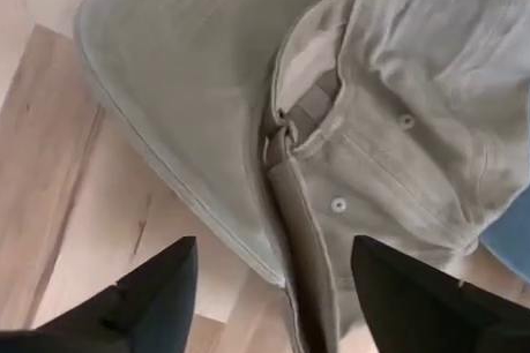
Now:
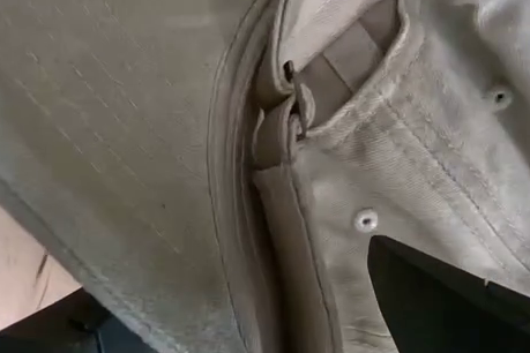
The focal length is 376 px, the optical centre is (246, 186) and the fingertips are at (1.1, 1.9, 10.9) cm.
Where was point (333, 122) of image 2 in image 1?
[309, 142]
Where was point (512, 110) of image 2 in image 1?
[415, 127]
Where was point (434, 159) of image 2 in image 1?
[372, 158]
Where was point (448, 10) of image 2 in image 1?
[366, 74]
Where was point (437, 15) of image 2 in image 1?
[360, 77]
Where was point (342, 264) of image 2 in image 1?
[328, 231]
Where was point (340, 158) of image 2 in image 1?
[316, 162]
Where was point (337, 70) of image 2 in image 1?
[307, 112]
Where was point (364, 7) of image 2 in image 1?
[317, 77]
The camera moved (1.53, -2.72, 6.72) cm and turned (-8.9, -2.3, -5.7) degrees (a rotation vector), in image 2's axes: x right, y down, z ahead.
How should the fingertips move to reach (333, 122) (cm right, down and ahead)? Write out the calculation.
In image 1: (309, 142)
Lens distortion: small
With the camera's turn undone = (309, 142) rotated by (8.9, 2.3, 5.7) degrees = (334, 88)
Disparity in y = 88 - 122 = -34 px
Pixels from centre = 88 - 186 = -98 px
Depth = (focal length * move down - pixels from centre * move ahead) / disparity = (376 * (-2.72) - (-98) * 6.72) / (-34) = (-1022.72 - (-658.56)) / (-34) = -364.16 / (-34) = 10.7 cm
Right of the camera = (x - centre x) * depth / focal length = (333 - 246) * 10.7 / 376 = 2.5 cm
Down from the camera = (y - centre y) * depth / focal length = (122 - 186) * 10.7 / 376 = -1.8 cm
Offset = (right, down, depth) - fingertips = (2.5, -1.8, 10.7) - (1.1, 1.9, 10.9) = (1.4, -3.7, -0.2) cm
Between the fingers? no
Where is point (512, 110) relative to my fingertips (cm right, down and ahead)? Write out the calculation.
In image 1: (415, 127)
Lens distortion: small
With the camera's turn undone = (415, 127) rotated by (8.9, 2.3, 5.7) degrees = (448, 83)
Disparity in x = 448 - 512 = -64 px
Pixels from centre = 448 - 246 = 202 px
Depth = (focal length * move right - pixels from centre * move ahead) / disparity = (376 * 1.53 - 202 * 6.72) / (-64) = (575.28 - 1357.44) / (-64) = -782.16 / (-64) = 12.2 cm
Right of the camera = (x - centre x) * depth / focal length = (512 - 246) * 12.2 / 376 = 8.6 cm
Down from the camera = (y - centre y) * depth / focal length = (110 - 186) * 12.2 / 376 = -2.5 cm
Offset = (right, down, depth) - fingertips = (8.6, -2.5, 12.2) - (1.1, 1.9, 10.9) = (7.5, -4.4, 1.3) cm
Between the fingers? no
